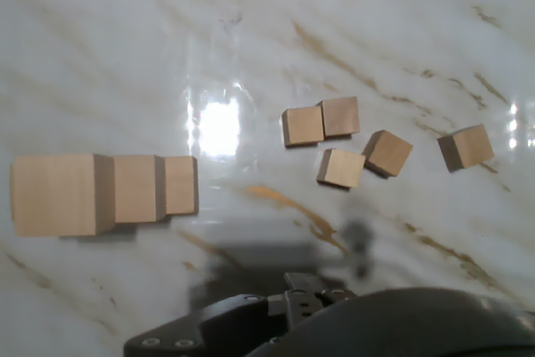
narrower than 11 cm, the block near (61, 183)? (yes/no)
Yes

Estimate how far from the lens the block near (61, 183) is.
26.9 cm

